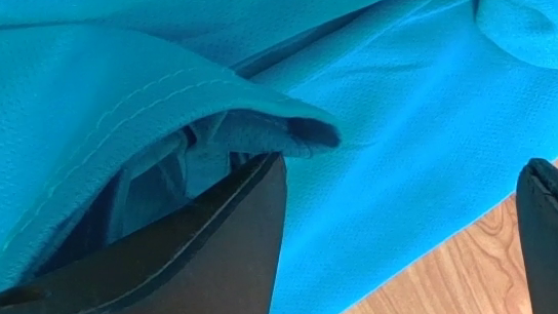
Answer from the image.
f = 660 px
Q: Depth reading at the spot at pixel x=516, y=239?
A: around 0.285 m
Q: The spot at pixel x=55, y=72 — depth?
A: around 0.155 m
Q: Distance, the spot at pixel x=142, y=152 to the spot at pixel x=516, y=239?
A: around 0.196 m
